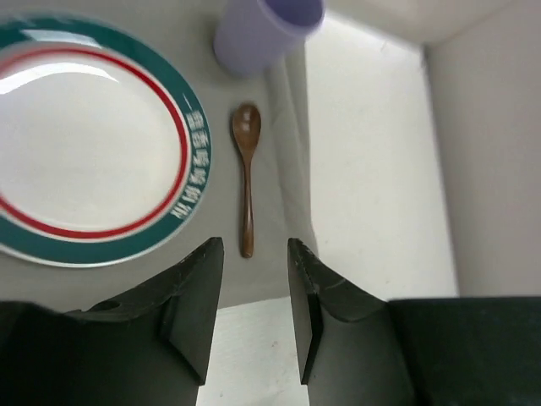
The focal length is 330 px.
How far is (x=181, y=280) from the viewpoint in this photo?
0.307 feet

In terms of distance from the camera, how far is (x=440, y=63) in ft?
2.02

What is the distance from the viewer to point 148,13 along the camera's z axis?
0.31 meters

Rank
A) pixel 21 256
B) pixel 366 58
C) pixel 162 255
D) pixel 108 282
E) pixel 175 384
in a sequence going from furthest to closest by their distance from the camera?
pixel 366 58 > pixel 162 255 > pixel 108 282 > pixel 21 256 > pixel 175 384

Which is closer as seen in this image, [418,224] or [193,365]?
[193,365]

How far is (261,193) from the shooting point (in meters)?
0.34

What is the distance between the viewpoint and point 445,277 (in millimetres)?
547

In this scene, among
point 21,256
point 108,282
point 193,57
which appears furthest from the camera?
point 193,57

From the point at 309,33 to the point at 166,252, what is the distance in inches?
8.90

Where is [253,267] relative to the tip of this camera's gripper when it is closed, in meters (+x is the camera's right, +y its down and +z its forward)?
(-0.014, 0.043, 0.180)

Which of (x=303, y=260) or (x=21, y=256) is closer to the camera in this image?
(x=303, y=260)

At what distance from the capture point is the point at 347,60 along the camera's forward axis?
478mm

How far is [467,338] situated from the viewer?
32mm

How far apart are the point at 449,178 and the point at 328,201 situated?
1.016 feet

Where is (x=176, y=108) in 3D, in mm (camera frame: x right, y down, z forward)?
(-88, -91, 302)

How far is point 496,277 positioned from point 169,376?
0.63 meters

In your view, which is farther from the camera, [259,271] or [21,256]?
[259,271]

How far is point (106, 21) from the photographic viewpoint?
0.28 metres

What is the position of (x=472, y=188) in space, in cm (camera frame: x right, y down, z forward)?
(35.0, -3.4, 57.7)

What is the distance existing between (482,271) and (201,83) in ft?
1.80

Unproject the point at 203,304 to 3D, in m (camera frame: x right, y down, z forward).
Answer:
(-0.022, 0.031, 0.107)

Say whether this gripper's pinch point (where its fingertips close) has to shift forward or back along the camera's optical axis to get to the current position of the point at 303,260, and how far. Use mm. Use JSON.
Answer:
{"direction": "back", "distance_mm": 37}

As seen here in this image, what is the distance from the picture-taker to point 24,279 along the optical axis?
230mm

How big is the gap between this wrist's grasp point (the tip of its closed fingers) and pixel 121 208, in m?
0.17

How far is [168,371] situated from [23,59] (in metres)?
0.28

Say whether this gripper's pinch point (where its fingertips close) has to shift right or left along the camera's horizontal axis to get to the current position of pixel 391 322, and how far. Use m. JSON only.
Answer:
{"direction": "right", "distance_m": 0.020}

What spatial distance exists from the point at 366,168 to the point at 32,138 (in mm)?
386
